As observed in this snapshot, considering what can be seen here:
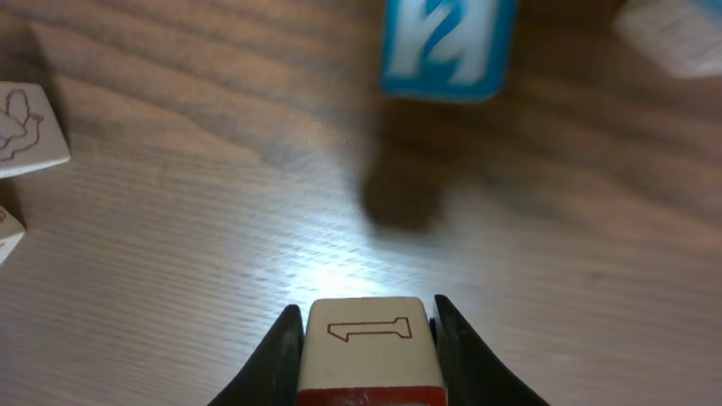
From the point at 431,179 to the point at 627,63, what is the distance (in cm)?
7.0

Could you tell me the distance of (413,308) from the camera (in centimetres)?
9.3

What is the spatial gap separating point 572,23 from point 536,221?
0.212 feet

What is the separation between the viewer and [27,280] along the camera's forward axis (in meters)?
0.163

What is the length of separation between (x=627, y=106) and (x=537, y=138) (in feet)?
0.094

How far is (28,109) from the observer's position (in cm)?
13.3

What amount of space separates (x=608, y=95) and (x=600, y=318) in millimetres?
80

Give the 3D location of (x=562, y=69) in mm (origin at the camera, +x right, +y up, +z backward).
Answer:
(65, 42, -116)

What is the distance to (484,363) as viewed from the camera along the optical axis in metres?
0.064

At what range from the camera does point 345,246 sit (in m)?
0.140

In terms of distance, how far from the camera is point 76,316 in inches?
6.48

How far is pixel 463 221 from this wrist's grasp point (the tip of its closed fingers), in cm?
6.0

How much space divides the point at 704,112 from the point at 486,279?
0.086 m

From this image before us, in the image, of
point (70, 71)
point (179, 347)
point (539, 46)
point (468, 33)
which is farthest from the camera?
point (179, 347)

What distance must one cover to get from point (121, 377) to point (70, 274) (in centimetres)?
5.4

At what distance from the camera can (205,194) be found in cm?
14.2

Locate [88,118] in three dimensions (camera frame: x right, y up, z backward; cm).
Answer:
(-10.4, 3.2, -14.0)

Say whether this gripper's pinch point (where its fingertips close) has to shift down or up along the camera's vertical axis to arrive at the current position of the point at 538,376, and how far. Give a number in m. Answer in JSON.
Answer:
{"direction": "down", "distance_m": 0.034}

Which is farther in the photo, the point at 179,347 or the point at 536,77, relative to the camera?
the point at 179,347

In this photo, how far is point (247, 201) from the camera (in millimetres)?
140

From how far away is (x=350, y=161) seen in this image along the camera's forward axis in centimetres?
13.2

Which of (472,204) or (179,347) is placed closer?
(472,204)

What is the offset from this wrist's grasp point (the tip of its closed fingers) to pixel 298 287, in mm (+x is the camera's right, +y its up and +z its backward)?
(-23, 1, -52)

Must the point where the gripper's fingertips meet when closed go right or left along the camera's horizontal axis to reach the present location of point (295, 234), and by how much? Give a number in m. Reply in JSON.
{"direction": "left", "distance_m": 0.024}

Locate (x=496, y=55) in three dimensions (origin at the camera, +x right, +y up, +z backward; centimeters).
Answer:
(3.5, 3.6, -9.0)

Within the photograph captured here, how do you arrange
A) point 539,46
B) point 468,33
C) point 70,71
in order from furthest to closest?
1. point 70,71
2. point 539,46
3. point 468,33
